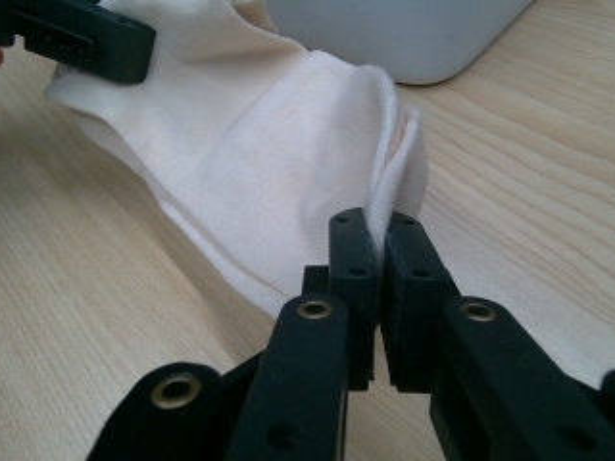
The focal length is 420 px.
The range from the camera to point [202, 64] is 6.4 inches.
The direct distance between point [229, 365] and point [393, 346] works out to 3.2 inches.
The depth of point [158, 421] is 2.1 inches.
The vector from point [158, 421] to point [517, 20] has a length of 10.3 inches.
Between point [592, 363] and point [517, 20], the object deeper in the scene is point [517, 20].
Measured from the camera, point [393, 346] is 3.0 inches away.
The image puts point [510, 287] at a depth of 5.5 inches.
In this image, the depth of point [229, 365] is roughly 5.6 inches.
